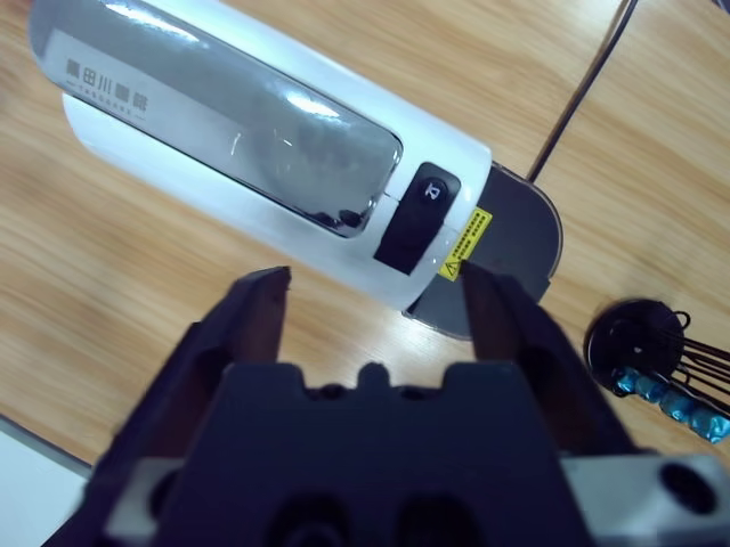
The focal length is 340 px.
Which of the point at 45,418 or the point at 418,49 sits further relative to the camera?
the point at 45,418

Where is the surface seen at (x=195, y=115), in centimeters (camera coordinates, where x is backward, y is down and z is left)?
(-14.3, -7.3, 7.5)

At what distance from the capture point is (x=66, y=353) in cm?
39.1

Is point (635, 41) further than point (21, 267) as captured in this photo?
No

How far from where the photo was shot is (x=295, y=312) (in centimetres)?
38.1

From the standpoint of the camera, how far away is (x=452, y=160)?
0.149 meters

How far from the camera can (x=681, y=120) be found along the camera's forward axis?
343 mm

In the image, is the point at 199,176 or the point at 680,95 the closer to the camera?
the point at 199,176

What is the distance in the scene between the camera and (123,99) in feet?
0.466

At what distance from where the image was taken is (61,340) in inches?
15.30

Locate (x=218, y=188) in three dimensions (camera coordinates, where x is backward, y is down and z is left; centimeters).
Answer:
(-15.5, -4.6, 7.1)

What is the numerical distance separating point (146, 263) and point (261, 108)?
31.3cm

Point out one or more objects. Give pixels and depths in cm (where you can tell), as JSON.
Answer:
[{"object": "black button", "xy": [434, 190], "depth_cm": 14.5}, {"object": "yellow warning label", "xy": [467, 242]}]

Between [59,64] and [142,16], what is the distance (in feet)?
0.133

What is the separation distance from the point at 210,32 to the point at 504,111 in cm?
29.6

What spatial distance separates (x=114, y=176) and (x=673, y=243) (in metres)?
0.608

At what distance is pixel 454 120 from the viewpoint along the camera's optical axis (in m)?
0.348

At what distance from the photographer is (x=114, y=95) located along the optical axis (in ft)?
0.465
